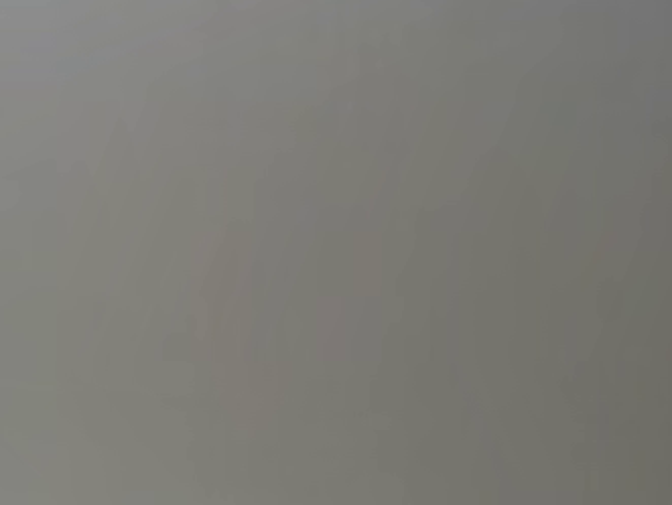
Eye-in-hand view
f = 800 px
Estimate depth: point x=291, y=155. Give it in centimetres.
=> The camera is 37.1 centimetres from point x=291, y=155.
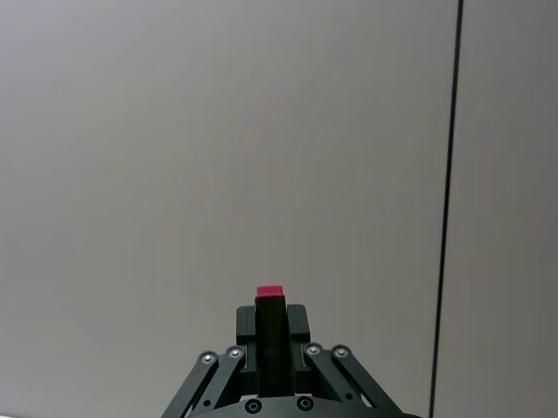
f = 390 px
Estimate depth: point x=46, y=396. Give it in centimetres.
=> The camera is 48.6 centimetres from point x=46, y=396.
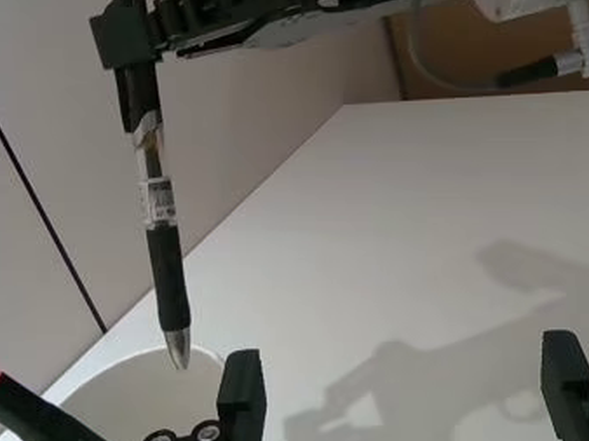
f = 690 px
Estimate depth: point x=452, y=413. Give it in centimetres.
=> The camera is 39.8 centimetres from point x=452, y=413.
